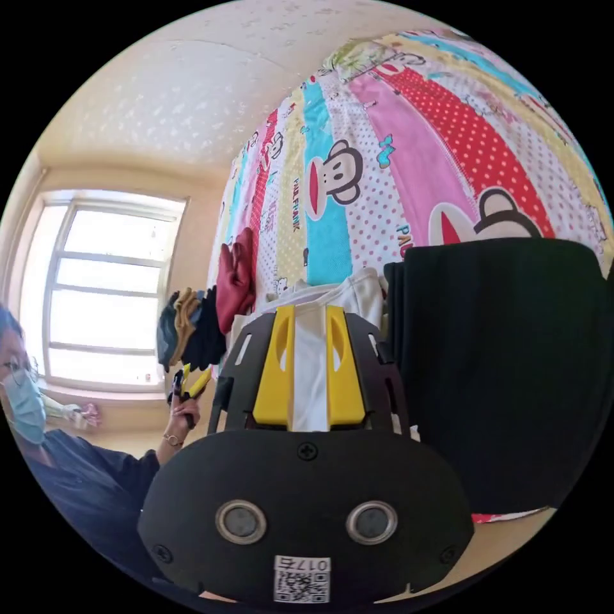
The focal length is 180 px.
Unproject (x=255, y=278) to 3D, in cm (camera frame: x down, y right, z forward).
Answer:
(-11.2, -15.5, 53.2)

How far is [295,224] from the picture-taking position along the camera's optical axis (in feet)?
1.30

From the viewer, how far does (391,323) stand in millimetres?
178

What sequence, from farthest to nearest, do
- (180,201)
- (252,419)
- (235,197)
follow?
(180,201), (235,197), (252,419)

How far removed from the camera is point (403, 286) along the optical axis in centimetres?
16.7

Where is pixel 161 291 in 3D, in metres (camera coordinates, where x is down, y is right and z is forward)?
(-0.207, -1.317, 1.309)

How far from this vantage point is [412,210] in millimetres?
201

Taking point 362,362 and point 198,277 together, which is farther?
point 198,277

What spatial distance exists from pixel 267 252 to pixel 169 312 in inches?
18.82

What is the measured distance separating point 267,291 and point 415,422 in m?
0.43

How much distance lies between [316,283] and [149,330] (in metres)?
1.70

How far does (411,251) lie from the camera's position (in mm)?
158

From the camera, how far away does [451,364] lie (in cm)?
12.8

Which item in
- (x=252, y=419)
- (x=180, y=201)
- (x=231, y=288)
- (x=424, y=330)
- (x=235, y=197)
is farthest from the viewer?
(x=180, y=201)

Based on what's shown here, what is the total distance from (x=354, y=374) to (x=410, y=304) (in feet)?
0.41

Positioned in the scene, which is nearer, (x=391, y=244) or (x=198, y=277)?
(x=391, y=244)

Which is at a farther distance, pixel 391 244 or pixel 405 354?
pixel 391 244

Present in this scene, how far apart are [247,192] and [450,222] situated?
33.25 inches

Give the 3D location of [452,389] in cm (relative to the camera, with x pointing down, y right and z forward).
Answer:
(7.1, 13.9, 12.4)

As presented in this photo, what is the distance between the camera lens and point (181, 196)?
4.007 feet

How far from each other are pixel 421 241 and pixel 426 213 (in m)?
0.04

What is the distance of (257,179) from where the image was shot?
0.64 meters

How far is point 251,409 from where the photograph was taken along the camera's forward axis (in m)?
0.06
